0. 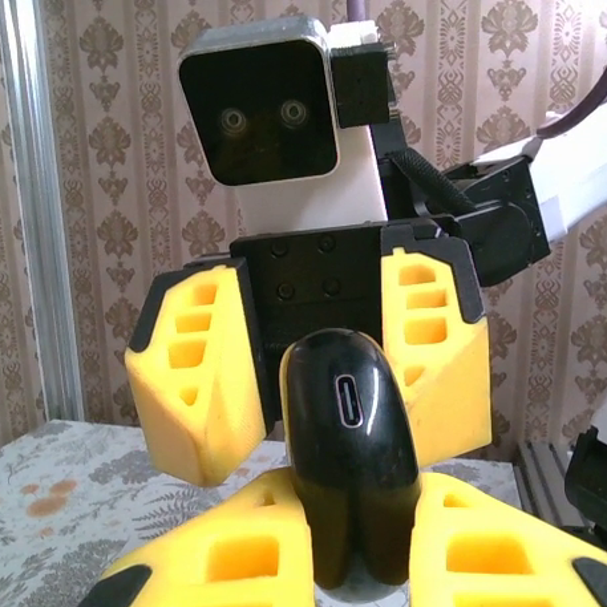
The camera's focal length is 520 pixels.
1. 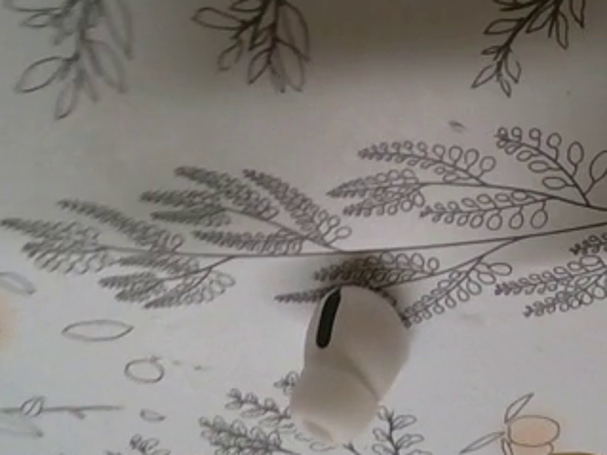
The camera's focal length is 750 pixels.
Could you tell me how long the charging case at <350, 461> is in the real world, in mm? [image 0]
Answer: approx. 40 mm
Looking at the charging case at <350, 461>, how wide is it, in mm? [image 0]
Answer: approx. 19 mm
